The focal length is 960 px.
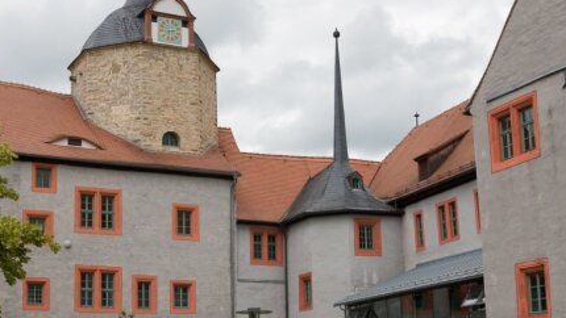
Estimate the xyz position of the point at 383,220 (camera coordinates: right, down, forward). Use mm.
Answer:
(3618, 2209, 34822)

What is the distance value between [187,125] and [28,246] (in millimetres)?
8060

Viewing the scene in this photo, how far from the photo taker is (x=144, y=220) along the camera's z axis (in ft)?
112

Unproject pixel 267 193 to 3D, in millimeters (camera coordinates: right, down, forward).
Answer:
(-603, 1382, 38088)

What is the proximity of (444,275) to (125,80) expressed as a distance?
1544 cm

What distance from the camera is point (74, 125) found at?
3524 cm

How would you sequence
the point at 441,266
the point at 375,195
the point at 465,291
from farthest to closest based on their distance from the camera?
the point at 375,195, the point at 441,266, the point at 465,291

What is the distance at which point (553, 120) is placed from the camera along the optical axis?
20951 millimetres

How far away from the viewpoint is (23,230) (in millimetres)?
23509

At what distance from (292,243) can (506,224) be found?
15.0m

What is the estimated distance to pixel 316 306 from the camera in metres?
33.9

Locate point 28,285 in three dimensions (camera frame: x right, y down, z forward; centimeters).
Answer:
(-848, 423, 3155)

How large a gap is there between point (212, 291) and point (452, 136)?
1014 centimetres

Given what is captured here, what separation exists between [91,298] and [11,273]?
9.02m

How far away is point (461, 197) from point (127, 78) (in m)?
13.6

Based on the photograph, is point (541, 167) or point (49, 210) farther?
point (49, 210)

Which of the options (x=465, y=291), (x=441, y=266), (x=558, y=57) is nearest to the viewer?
(x=558, y=57)

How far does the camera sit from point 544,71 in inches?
844

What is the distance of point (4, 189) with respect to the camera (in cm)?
2419

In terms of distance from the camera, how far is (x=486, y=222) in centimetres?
2281

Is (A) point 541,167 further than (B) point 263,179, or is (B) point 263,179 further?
(B) point 263,179

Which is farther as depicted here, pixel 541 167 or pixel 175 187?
pixel 175 187

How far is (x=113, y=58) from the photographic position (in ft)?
121
